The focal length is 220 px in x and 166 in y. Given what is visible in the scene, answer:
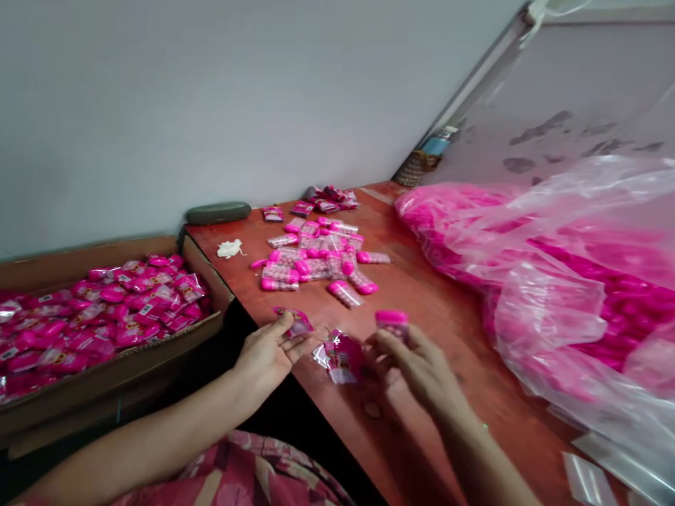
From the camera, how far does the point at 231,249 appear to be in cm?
42.7

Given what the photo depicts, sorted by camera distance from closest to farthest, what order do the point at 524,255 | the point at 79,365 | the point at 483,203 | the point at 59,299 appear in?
1. the point at 79,365
2. the point at 59,299
3. the point at 524,255
4. the point at 483,203

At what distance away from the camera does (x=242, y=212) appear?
19.52 inches

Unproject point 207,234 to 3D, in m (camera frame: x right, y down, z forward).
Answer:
(-0.302, -0.061, 0.454)

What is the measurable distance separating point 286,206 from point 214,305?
1.362ft

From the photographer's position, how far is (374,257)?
0.562m

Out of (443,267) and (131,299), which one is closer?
(131,299)

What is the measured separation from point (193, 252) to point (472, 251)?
1.882 feet

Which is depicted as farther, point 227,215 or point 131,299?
point 227,215

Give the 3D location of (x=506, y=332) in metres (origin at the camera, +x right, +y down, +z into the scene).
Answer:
(0.257, 0.172, 0.466)

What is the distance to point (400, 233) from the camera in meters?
0.700

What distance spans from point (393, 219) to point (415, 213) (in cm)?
9.9

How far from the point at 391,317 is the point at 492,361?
9.72 inches

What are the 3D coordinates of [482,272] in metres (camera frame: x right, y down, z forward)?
(0.271, 0.053, 0.558)

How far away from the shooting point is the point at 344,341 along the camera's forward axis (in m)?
0.380

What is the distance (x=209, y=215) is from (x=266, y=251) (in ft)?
0.574

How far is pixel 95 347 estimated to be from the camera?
0.271 meters

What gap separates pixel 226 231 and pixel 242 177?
746 mm

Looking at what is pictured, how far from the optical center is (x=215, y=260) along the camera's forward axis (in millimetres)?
411

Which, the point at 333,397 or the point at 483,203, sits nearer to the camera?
the point at 333,397

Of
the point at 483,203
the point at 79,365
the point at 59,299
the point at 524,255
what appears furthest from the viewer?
the point at 483,203

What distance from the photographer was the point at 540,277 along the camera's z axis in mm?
498

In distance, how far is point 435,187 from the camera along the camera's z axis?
0.785m
